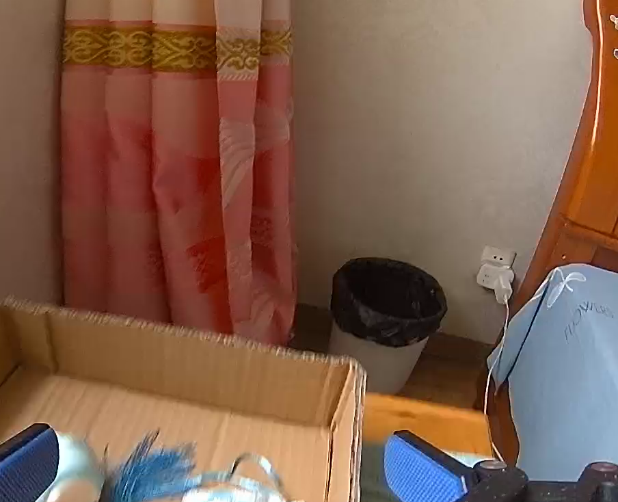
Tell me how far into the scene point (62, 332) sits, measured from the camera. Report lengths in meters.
about 0.319 m
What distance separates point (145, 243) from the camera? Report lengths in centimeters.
about 76.1 cm
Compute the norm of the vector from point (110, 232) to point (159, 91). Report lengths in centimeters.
about 23.5 cm
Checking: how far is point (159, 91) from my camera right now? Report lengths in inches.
about 26.4 in
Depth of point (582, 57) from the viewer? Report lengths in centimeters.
about 95.5 cm
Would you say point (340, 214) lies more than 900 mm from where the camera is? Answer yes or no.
yes
